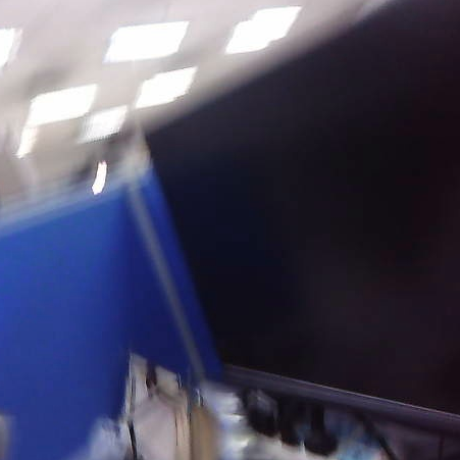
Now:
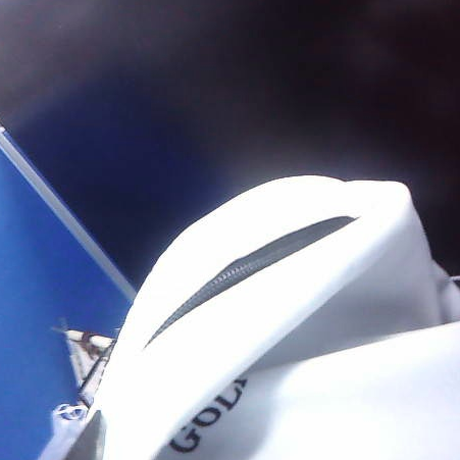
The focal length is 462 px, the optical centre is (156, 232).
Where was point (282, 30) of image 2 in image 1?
[422, 176]
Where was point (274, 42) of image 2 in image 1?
[412, 183]
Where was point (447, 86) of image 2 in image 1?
out of view
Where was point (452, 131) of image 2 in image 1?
out of view
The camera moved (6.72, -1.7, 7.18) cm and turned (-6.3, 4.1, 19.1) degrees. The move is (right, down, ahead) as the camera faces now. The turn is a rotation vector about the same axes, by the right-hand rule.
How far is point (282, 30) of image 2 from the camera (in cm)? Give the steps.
Match in image 1: (422, 176)
Lens distortion: small
Without the rotation = (422, 176) rotated by (6.3, -4.1, -19.1) degrees = (347, 49)
Disparity in x = 347 - 282 = 65 px
Pixels from centre = 347 - 156 = 191 px
Depth = (focal length * move right - pixels from centre * move ahead) / disparity = (462 * 6.72 - 191 * 7.18) / 65 = (3104.64 - 1371.38) / 65 = 1733.26 / 65 = 26.7 cm
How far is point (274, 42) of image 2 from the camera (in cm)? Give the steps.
Match in image 1: (412, 183)
Lens distortion: small
Without the rotation = (412, 183) rotated by (6.3, -4.1, -19.1) degrees = (339, 59)
Disparity in x = 339 - 274 = 65 px
Pixels from centre = 339 - 156 = 183 px
Depth = (focal length * move right - pixels from centre * move ahead) / disparity = (462 * 6.72 - 183 * 7.18) / 65 = (3104.64 - 1313.94) / 65 = 1790.7 / 65 = 27.5 cm
